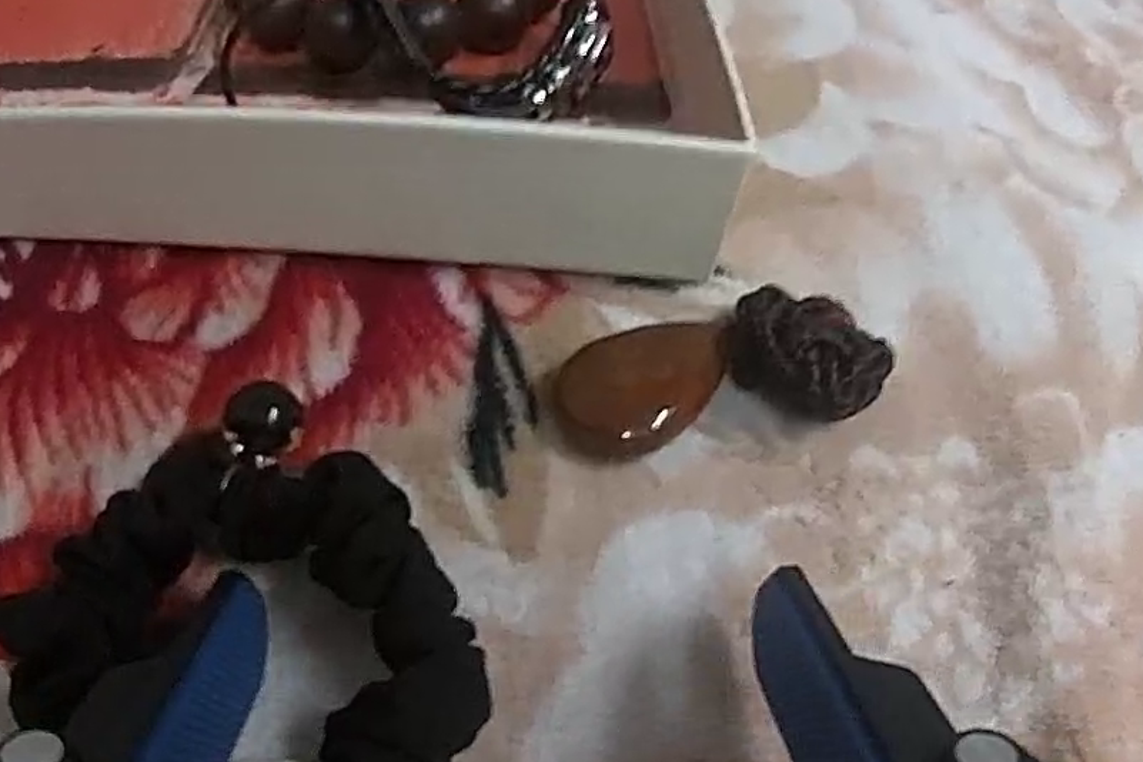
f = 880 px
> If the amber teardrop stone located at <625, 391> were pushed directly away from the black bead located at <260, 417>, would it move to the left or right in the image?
right
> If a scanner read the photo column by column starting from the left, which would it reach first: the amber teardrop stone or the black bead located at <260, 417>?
the black bead
